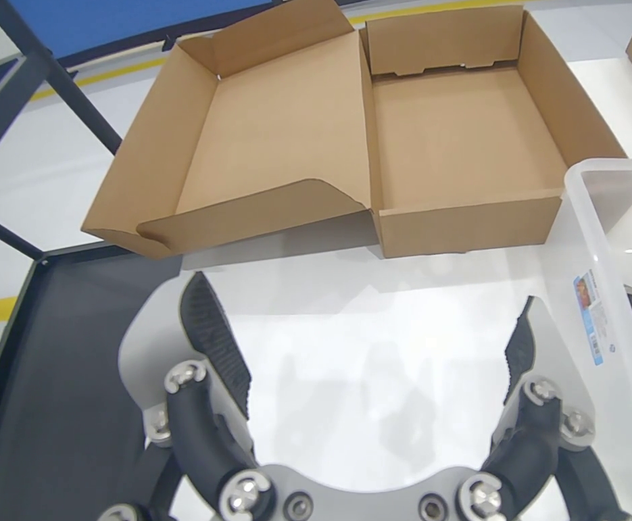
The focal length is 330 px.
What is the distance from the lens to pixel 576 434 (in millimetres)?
68

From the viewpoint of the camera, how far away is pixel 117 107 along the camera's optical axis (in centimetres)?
127.6

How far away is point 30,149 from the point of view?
1.236 m

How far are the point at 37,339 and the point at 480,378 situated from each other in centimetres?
71.1

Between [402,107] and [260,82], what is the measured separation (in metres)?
0.173

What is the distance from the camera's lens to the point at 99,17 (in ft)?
4.410

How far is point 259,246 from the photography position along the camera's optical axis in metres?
0.332

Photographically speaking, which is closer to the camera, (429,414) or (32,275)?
(429,414)

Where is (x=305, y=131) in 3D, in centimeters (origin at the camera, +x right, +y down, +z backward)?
(-0.9, -12.4, -32.2)

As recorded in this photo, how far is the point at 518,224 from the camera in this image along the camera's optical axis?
9.69 inches

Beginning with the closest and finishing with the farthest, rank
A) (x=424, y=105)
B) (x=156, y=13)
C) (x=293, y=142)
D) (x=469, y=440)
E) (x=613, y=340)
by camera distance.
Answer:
1. (x=613, y=340)
2. (x=469, y=440)
3. (x=293, y=142)
4. (x=424, y=105)
5. (x=156, y=13)

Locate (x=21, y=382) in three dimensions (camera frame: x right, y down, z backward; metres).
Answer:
(-0.491, 0.201, -0.540)

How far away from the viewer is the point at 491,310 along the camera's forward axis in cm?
25.1

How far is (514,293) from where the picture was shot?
25.3 centimetres

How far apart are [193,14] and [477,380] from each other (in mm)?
1641

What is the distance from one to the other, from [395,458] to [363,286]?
5.48 inches

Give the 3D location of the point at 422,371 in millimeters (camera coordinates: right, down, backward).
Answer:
(82, 86, -240)

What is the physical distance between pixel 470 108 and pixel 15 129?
5.669 ft

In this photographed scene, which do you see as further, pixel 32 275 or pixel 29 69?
pixel 32 275

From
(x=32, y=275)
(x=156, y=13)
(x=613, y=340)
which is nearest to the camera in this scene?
(x=613, y=340)

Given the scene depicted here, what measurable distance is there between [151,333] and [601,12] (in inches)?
70.92

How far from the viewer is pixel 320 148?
0.303 m

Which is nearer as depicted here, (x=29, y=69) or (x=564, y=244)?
(x=564, y=244)
